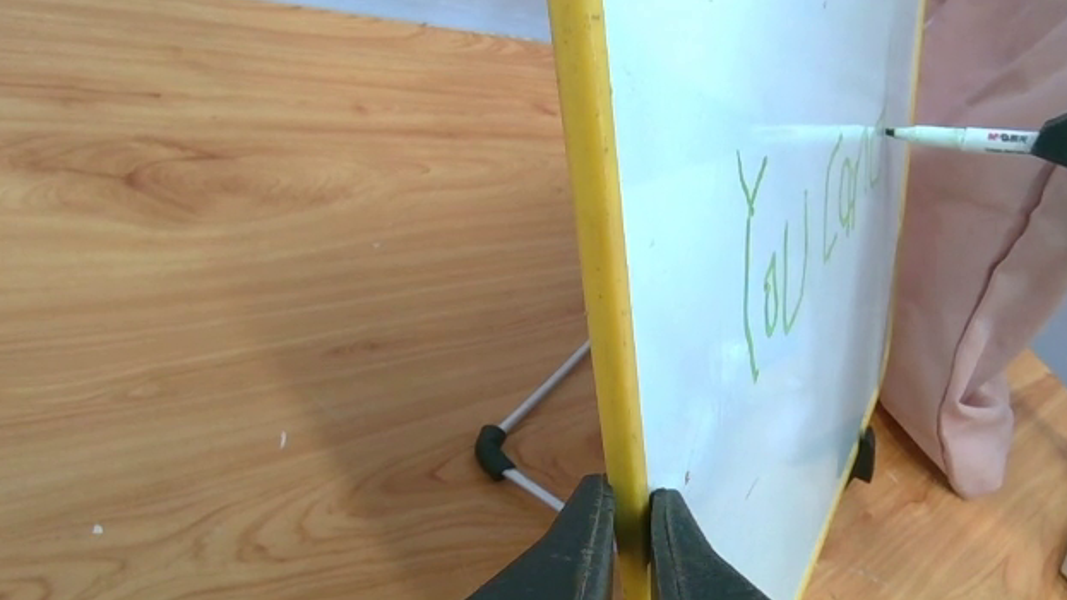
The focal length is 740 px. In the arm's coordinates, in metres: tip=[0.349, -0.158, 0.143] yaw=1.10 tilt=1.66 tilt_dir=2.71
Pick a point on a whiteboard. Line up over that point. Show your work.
Whiteboard: pixel (766, 74)
Spot straight below the gripper: (633, 500)
Offset right in the image ≈ 0.001 m
Offset up in the image ≈ 0.076 m
Image right, in the arm's axes = (cos(yaw), sin(yaw)) = (cos(1.10), sin(1.10)) = (0.454, 0.891)
Image up, in the arm's axes = (-sin(yaw), cos(yaw)) = (-0.891, 0.454)
Move = offset right · image right + offset up · image up = 0.001 · (0.454, 0.891) + 0.076 · (-0.891, 0.454) = (-0.067, 0.035) m
Goal = tip + move = (0.349, -0.158) + (-0.067, 0.035) = (0.282, -0.123) m
Distance to move = √((-0.067)² + 0.035²) = 0.076 m
Lined up before the move (within 0.02 m)? 0.076 ≥ 0.02, so no
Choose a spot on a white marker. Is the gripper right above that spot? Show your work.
White marker: pixel (968, 139)
Spot straight below the gripper: (633, 500)
Offset right in the image ≈ 0.134 m
Offset up in the image ≈ 0.214 m
Image right, in the arm's axes = (cos(yaw), sin(yaw)) = (cos(1.10), sin(1.10)) = (0.454, 0.891)
Image up, in the arm's axes = (-sin(yaw), cos(yaw)) = (-0.891, 0.454)
Move = offset right · image right + offset up · image up = 0.134 · (0.454, 0.891) + 0.214 · (-0.891, 0.454) = (-0.130, 0.217) m
Goal = tip + move = (0.349, -0.158) + (-0.130, 0.217) = (0.219, 0.059) m
Distance to move = √((-0.130)² + 0.217²) = 0.253 m
Lined up (within 0.02 m)? 0.253 ≥ 0.02, so no
